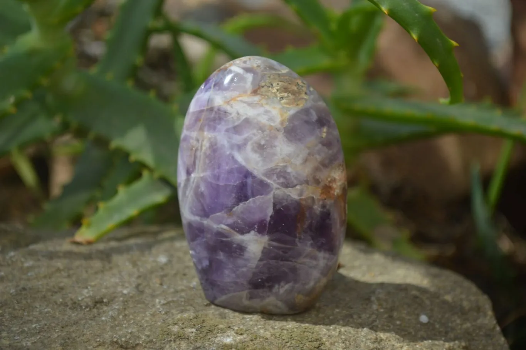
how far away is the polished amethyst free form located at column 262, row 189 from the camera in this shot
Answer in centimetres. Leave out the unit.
29.8
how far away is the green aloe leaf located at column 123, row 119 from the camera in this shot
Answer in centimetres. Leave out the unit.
39.9
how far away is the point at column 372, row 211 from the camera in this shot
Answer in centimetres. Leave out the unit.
47.3
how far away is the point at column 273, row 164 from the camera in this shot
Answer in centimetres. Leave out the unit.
29.7
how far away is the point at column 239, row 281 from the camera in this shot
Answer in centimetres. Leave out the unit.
30.8
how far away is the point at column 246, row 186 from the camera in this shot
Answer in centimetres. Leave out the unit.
29.8
